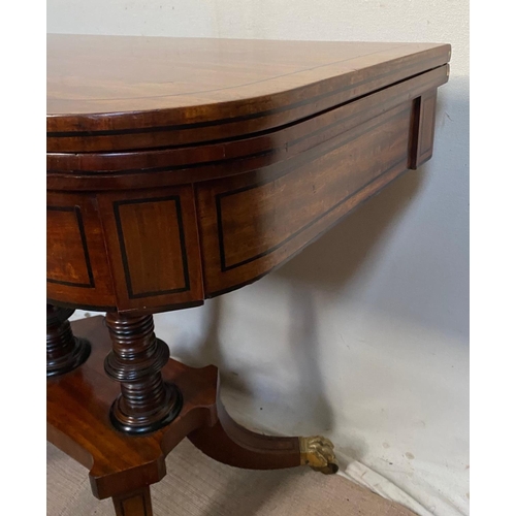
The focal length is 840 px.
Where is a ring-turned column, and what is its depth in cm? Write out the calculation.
Location: (139, 376)
Edges: (128, 316), (150, 431)
Span in the image = √((150 − 128)² + (431 − 316)²) = 117 px
True span ≈ 15.9 cm
Distance = focal length × true span / span in the image = 840 × 15.9 / 117 = 114.2 cm
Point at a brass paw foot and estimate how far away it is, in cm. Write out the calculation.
Location: (318, 454)
Edges: (301, 438), (335, 472)
Span in the image = √((335 − 301)² + (472 − 438)²) = 48 px
True span ≈ 8.2 cm
Distance = focal length × true span / span in the image = 840 × 8.2 / 48 = 143.5 cm
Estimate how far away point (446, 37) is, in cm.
120.3
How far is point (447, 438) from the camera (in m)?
1.458
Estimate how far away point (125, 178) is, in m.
0.774
